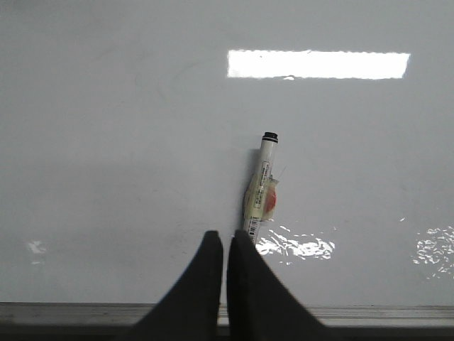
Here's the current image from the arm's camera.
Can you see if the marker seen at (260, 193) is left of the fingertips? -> no
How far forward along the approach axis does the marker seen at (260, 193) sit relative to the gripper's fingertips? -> 19.1 cm
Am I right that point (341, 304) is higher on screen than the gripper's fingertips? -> no
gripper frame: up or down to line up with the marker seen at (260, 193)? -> down
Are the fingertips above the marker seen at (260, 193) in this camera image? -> no
